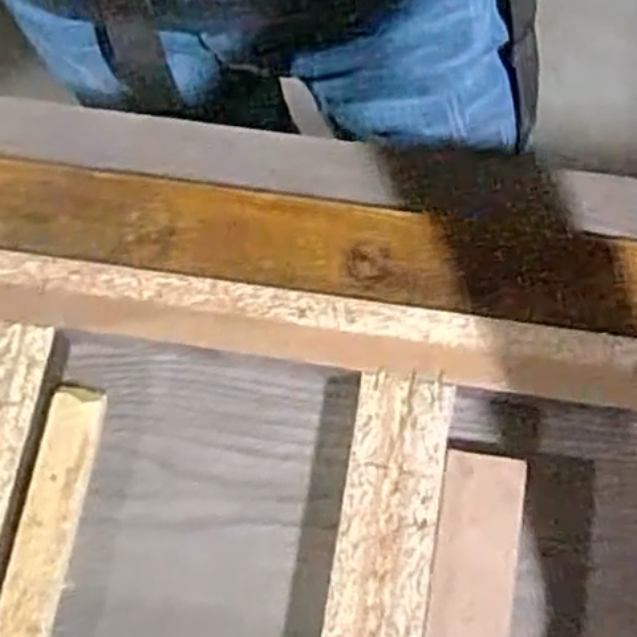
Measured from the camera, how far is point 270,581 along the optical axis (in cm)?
35.6

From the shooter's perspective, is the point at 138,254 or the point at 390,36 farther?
the point at 390,36

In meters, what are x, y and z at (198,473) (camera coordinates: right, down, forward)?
(-0.049, 0.064, 0.371)

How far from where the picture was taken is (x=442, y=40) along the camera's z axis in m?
0.513

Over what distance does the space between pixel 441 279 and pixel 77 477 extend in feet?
0.561

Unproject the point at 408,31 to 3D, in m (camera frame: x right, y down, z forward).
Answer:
(0.052, -0.164, 0.511)

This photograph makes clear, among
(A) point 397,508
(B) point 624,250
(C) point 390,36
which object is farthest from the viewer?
(C) point 390,36

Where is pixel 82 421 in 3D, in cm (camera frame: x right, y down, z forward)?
(-9.7, 4.3, 37.8)

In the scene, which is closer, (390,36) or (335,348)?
(335,348)

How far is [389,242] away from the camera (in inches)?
15.15

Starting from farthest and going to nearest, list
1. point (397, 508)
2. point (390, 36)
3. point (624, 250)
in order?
point (390, 36) > point (624, 250) > point (397, 508)

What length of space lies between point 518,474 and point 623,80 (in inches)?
46.37

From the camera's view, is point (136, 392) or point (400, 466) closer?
point (400, 466)

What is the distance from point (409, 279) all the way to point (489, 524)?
10.7cm

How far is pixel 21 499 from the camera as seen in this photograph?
0.365 meters

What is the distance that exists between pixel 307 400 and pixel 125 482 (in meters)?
0.081

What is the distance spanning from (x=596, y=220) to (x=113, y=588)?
25.6 cm

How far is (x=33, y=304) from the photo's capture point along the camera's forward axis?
1.267ft

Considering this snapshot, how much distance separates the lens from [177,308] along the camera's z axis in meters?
0.380

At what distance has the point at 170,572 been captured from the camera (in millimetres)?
358

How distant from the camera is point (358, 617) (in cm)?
33.2

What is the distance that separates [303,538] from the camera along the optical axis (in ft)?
1.184

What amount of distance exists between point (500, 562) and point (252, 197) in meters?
0.187
